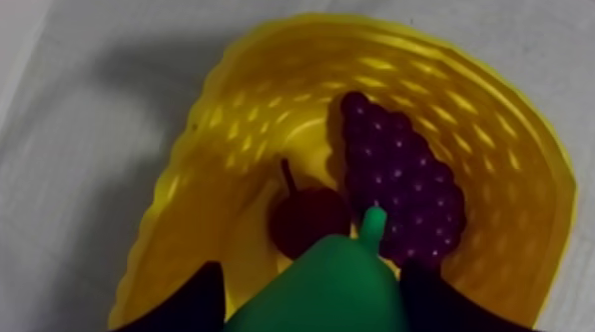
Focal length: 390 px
From the viewpoint of this shot, is point (580, 322) under 150 mm away? Return a boolean. -> false
How far away does the small red fruit at pixel (309, 222) sit from the point where this was shot? Tell me briefly. -> 240 mm, roughly.
Give me the difference in range between point (355, 3) and point (483, 123), the first being farther. Tell me briefly. -> Around 86 mm, I think.
Give me the depth of point (401, 47). Answer in a sentence. -> That's 191 mm.
quick check: point (144, 197) or point (504, 195) closer to cam? Answer in a sentence. -> It looks like point (504, 195) is nearer.
What depth does the camera see point (14, 200) at? Answer in a sentence. -> It's 291 mm away.
